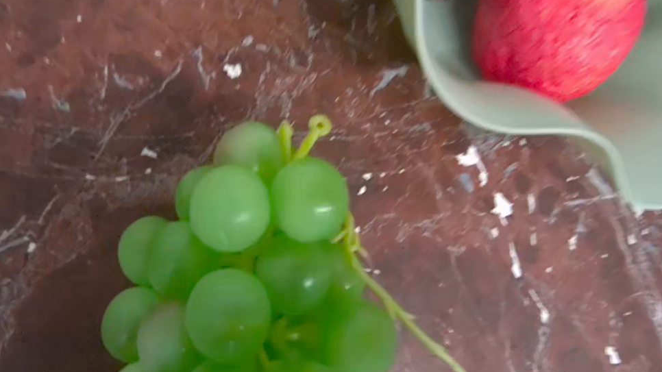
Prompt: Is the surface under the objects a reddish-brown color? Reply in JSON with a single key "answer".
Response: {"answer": "yes"}

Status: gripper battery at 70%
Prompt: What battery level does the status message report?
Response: The gripper battery is at 70%.

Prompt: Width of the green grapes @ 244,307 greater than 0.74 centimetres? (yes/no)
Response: yes

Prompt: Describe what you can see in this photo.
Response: A bunch of green grapes lies on a reddish-brown, marbled surface with pale veins and specks. In the upper right, a round red fruit that looks like an apple sits in a pale green container with a wavy rim.

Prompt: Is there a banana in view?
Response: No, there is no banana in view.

